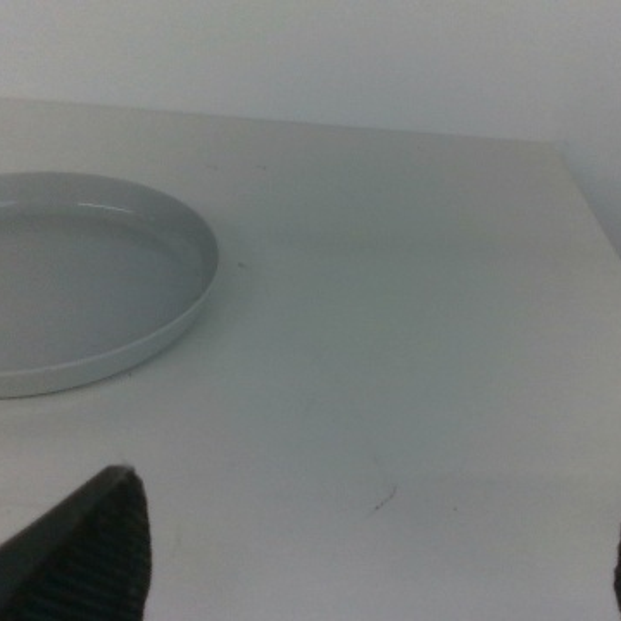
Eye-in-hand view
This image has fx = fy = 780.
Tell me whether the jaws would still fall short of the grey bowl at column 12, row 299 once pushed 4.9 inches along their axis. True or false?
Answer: true
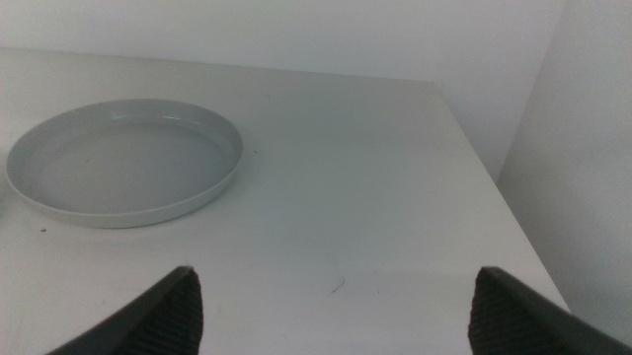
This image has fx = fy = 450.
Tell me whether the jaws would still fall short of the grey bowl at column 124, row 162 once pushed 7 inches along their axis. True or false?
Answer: true
